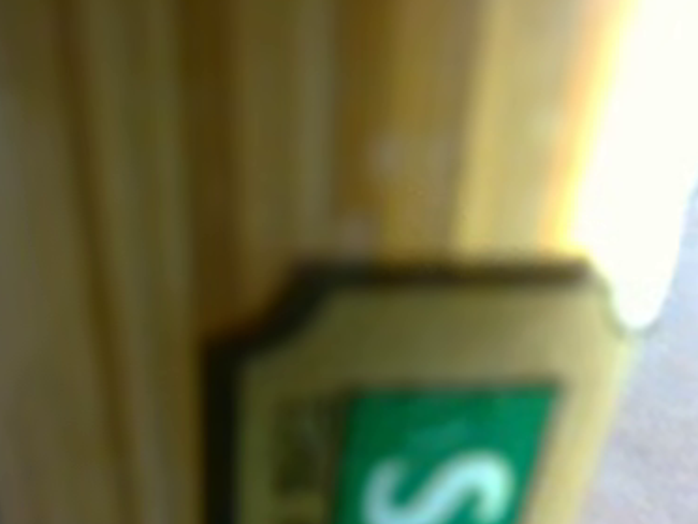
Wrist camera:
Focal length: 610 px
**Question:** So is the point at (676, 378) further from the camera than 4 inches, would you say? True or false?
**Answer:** true

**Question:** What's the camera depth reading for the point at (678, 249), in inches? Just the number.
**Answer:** 9.3

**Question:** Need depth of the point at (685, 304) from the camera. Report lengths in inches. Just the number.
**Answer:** 9.4

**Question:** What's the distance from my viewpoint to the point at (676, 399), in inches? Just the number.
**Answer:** 9.5

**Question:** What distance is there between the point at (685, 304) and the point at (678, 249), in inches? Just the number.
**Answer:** 0.8

